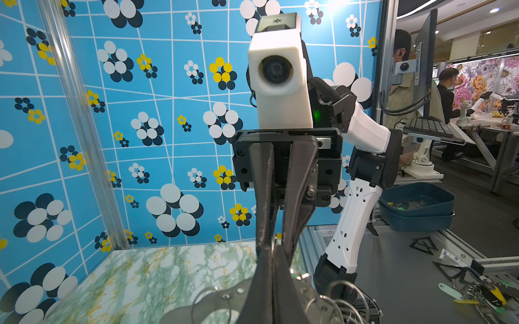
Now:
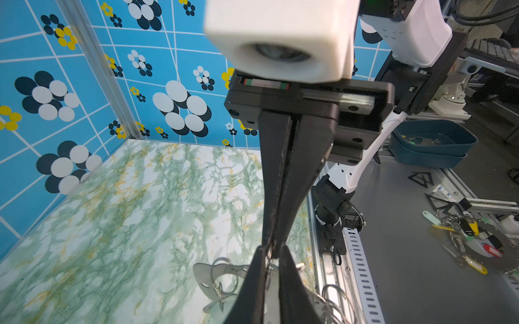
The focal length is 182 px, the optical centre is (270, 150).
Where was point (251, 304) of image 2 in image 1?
on the gripper
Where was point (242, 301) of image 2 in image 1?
on the gripper
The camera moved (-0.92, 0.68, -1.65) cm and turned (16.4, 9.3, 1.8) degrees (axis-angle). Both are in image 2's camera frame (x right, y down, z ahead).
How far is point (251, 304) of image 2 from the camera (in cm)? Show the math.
Match in image 1: it moves with the camera, so can't triangulate
Depth ≈ 5.9 cm
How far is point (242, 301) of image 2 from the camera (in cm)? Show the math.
Match in image 1: it moves with the camera, so can't triangulate
Depth ≈ 6.0 cm
